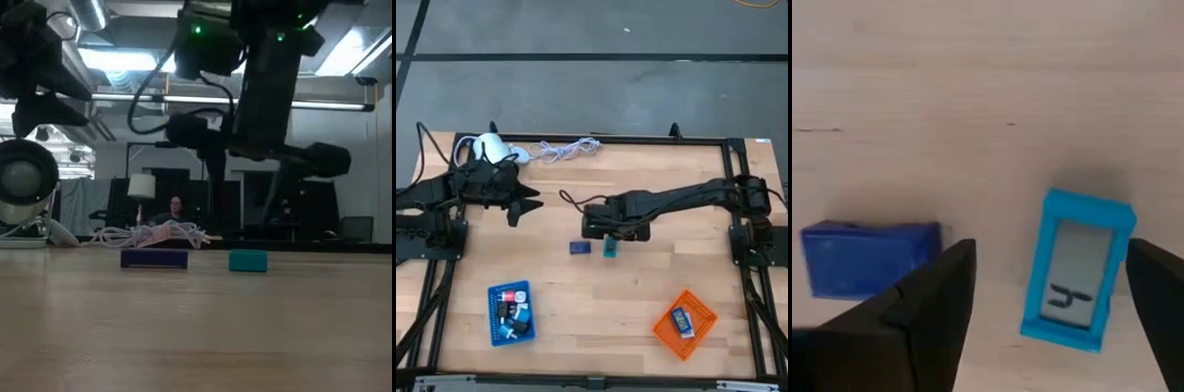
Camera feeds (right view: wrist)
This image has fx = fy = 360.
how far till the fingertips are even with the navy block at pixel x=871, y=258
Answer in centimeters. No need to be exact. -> around 4 cm
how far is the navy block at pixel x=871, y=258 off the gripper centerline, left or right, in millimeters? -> 76 mm left
